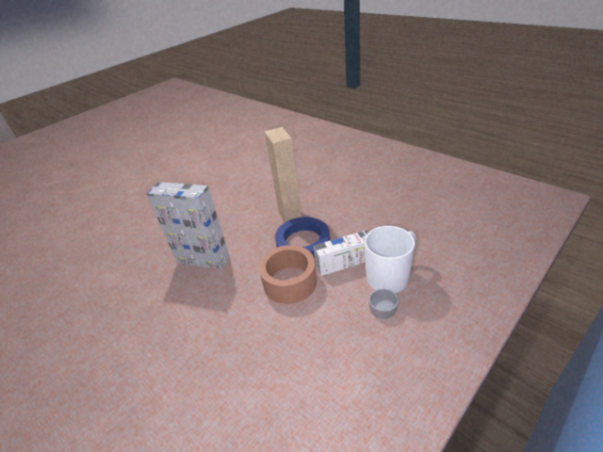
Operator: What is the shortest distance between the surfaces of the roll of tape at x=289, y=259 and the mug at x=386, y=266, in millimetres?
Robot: 88 millimeters
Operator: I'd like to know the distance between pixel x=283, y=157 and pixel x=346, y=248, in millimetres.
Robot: 210 millimeters
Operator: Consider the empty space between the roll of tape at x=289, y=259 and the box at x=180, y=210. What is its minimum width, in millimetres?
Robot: 93 millimeters
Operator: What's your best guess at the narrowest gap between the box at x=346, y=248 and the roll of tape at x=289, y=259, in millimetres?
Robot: 9 millimeters
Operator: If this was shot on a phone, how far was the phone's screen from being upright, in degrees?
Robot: 39°
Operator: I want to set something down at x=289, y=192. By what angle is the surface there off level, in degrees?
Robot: 90°
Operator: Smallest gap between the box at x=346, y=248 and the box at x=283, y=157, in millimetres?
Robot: 136 millimeters
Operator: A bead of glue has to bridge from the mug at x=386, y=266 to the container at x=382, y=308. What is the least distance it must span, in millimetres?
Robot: 7 millimeters
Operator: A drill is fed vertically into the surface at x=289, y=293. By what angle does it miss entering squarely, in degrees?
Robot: 90°
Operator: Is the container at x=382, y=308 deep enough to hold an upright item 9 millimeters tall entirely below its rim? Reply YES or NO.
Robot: YES
